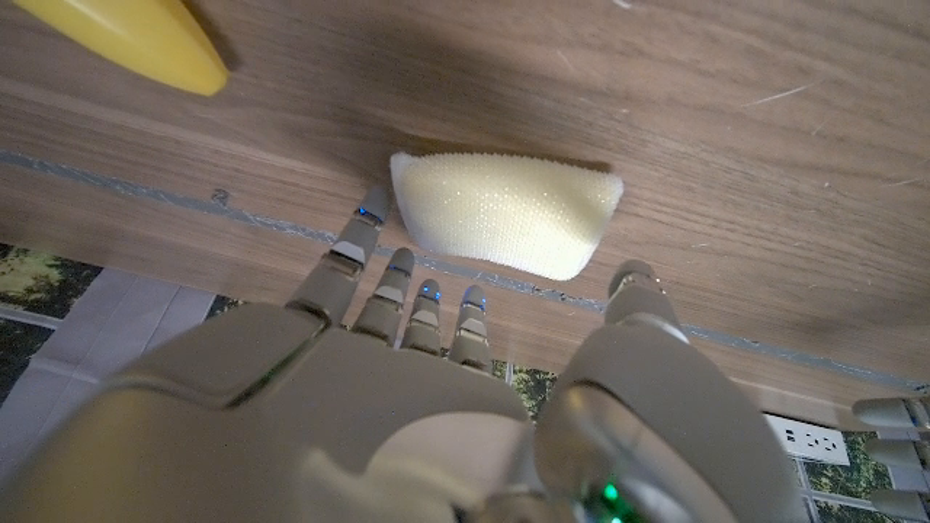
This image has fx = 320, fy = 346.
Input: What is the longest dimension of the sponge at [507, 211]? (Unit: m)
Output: 0.105 metres
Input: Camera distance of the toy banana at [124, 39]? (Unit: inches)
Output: 4.1 inches
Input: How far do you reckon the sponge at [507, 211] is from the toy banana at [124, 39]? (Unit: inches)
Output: 5.7 inches
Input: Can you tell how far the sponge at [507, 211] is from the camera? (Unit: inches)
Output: 6.2 inches
